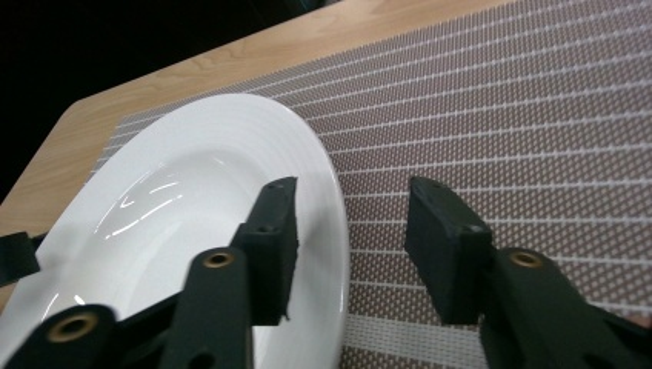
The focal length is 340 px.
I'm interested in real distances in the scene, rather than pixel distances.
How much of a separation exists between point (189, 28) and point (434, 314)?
133.5cm

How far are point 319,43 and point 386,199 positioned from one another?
13.5 centimetres

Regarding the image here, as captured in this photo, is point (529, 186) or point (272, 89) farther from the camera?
point (272, 89)

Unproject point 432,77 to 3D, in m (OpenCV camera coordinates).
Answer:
(0.053, -0.052, 0.163)

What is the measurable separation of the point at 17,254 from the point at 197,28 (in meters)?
1.230

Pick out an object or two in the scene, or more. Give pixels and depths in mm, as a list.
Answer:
- plate (191,177): 189 mm

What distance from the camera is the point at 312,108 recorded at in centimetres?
19.7

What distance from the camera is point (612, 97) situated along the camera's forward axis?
11.8cm

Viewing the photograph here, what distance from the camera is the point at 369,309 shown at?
0.124m

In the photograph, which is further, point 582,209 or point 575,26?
point 575,26

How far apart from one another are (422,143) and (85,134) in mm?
372

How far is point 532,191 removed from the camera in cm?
11.6

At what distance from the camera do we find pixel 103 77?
1047 millimetres

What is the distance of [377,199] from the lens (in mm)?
146

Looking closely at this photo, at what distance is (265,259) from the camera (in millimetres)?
73

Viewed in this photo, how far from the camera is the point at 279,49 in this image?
249mm

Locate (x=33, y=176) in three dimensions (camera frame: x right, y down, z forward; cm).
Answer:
(-33.4, -0.9, 37.9)

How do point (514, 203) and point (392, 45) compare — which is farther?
point (392, 45)
